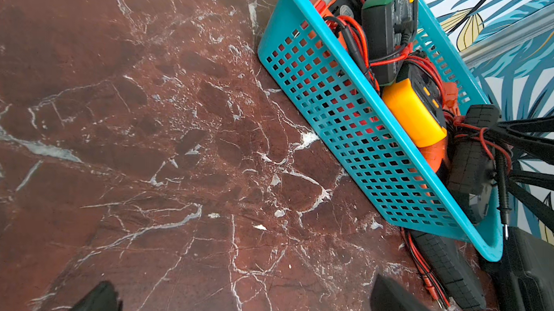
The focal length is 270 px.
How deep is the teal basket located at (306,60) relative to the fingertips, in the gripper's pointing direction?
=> 20.7 centimetres.
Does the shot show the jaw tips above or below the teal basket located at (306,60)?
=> Below.
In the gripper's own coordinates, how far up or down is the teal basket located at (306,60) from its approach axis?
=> 3.5 centimetres up.
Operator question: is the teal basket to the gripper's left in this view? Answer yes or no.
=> No.
